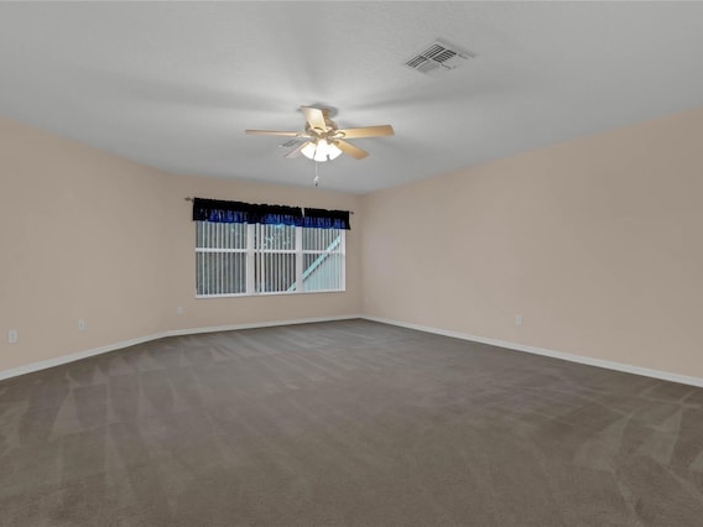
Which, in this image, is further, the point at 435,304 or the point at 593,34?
the point at 435,304

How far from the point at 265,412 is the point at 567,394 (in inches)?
101

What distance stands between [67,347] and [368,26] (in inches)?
184

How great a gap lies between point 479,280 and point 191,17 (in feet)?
15.1

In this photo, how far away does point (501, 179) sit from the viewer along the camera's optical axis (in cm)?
513

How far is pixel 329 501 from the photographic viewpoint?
5.88ft

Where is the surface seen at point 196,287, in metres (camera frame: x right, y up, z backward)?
(-2.57, -0.40, -6.19)

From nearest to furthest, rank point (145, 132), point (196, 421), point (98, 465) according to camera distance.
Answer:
point (98, 465) → point (196, 421) → point (145, 132)

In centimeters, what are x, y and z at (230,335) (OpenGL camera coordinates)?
(-190, -114, -588)

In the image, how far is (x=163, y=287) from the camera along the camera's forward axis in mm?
5902

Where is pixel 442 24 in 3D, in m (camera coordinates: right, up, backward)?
(0.55, 1.45, -2.24)

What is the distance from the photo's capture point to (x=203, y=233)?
6.28 m

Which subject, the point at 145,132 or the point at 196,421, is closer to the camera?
the point at 196,421

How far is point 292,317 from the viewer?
23.2 feet

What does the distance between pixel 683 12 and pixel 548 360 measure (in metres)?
3.43

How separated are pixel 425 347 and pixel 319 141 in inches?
121

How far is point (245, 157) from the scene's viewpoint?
507 centimetres

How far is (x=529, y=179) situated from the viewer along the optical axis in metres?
4.81

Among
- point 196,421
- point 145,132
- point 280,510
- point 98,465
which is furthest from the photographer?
point 145,132

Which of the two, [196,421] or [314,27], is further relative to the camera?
[196,421]

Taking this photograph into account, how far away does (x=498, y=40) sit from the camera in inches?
94.5

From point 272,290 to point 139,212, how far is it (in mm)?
2527

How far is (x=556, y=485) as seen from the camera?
74.7 inches
